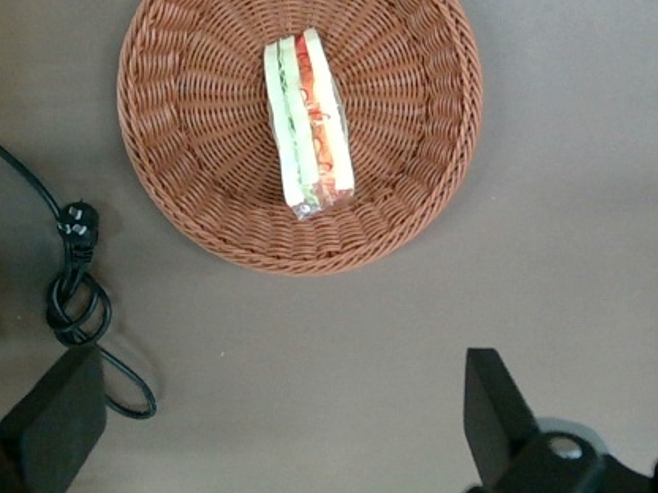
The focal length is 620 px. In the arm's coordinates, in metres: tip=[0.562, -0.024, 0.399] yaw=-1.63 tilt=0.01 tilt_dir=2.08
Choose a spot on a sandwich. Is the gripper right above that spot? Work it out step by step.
Sandwich: at (309, 125)
Spot straight below the gripper: (321, 165)
Gap right in the image ≈ -0.010 m
Gap up in the image ≈ 0.025 m
Image right, in the arm's axes = (cos(yaw), sin(yaw)) = (cos(-1.63), sin(-1.63)) = (-0.059, -0.998)
Image up, in the arm's axes = (-sin(yaw), cos(yaw)) = (0.998, -0.059)
Move = gap right × image right + gap up × image up = -0.010 × (-0.059, -0.998) + 0.025 × (0.998, -0.059) = (0.026, 0.009) m
New position = tip + move = (0.562, -0.024) + (0.026, 0.009) = (0.588, -0.015) m
Distance to move = √(0.026² + 0.009²) = 0.028 m
Lined up (within 0.02 m)? 0.028 ≥ 0.02, so no
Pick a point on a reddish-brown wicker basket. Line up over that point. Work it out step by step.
Reddish-brown wicker basket: at (182, 136)
Spot straight below the gripper: (321, 165)
Gap right in the image ≈ -0.125 m
Gap up in the image ≈ 0.008 m
Image right, in the arm's axes = (cos(yaw), sin(yaw)) = (cos(-1.63), sin(-1.63)) = (-0.059, -0.998)
Image up, in the arm's axes = (-sin(yaw), cos(yaw)) = (0.998, -0.059)
Move = gap right × image right + gap up × image up = -0.125 × (-0.059, -0.998) + 0.008 × (0.998, -0.059) = (0.015, 0.124) m
New position = tip + move = (0.562, -0.024) + (0.015, 0.124) = (0.577, 0.100) m
Distance to move = √(0.015² + 0.124²) = 0.125 m
Already lined up (within 0.02 m)? 0.125 ≥ 0.02, so no
